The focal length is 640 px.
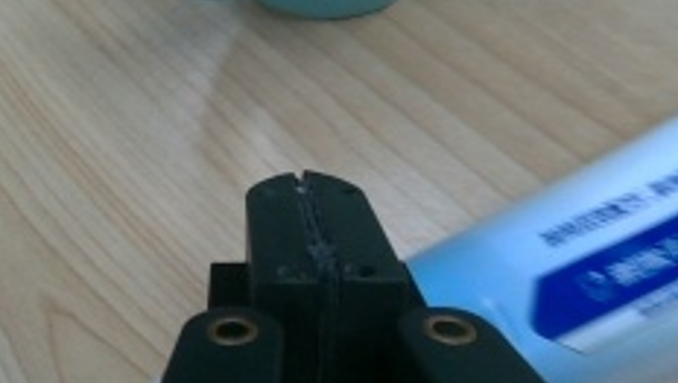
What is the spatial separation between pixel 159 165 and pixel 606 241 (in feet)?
0.36

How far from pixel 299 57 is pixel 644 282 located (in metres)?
0.10

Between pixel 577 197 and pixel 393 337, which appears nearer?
pixel 393 337

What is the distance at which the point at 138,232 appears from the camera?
16.1 cm

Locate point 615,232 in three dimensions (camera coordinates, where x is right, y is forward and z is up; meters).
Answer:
(0.050, 0.125, -0.007)

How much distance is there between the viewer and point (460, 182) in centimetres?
16.2

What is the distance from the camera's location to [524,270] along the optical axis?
0.392 ft

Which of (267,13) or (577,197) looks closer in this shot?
(577,197)

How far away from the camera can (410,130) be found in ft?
0.56

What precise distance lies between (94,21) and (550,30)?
0.14 meters

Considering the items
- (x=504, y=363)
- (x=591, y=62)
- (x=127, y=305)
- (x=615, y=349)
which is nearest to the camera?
(x=504, y=363)

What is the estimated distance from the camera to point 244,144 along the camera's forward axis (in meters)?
0.17

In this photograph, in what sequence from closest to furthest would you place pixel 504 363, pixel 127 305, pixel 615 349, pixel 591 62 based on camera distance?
pixel 504 363, pixel 615 349, pixel 127 305, pixel 591 62

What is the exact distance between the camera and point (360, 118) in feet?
0.56

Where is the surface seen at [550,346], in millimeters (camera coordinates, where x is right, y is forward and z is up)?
(35, 114, -26)

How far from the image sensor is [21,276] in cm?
15.7

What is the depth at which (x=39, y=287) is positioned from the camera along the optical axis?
0.16 m

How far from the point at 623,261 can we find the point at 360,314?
6.4 centimetres

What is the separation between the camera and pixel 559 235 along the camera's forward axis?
124mm

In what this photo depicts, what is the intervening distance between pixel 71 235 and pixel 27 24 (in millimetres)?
80

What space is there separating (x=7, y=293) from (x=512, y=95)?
0.14 m

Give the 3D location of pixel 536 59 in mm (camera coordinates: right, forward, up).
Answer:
(51, 177, 35)

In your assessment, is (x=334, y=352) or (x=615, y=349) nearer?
(x=334, y=352)
